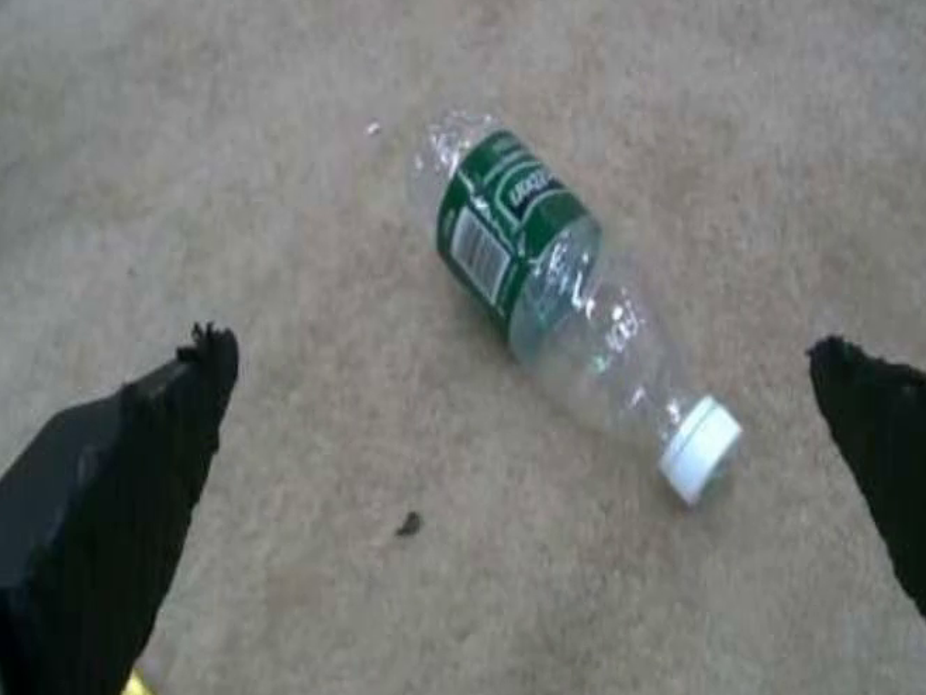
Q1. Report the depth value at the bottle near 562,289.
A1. I'd say 28.9 centimeters.

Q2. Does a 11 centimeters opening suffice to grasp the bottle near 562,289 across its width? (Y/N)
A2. Y.

